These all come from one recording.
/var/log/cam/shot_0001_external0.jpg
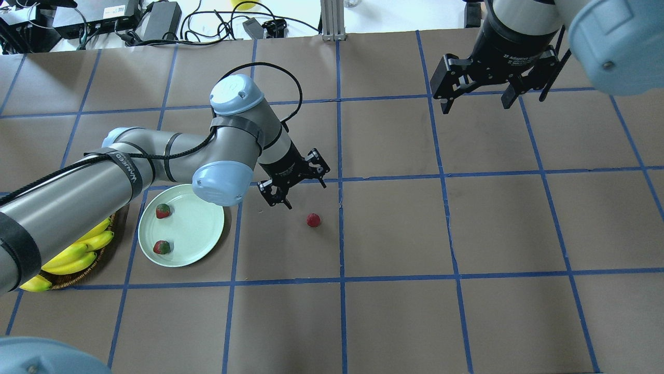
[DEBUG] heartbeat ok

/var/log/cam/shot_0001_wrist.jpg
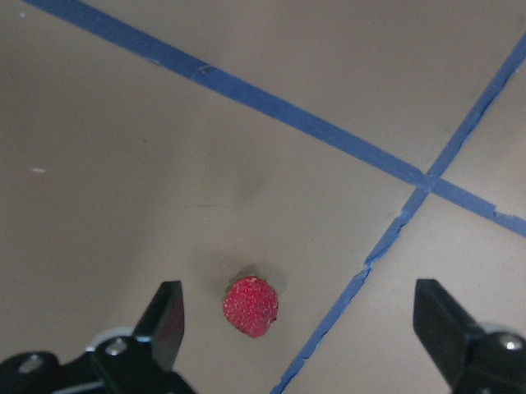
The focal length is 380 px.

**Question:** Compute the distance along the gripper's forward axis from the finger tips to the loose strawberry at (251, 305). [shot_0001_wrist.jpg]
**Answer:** That'd be 44 millimetres.

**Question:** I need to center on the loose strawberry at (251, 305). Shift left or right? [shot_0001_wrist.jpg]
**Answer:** The loose strawberry at (251, 305)? left.

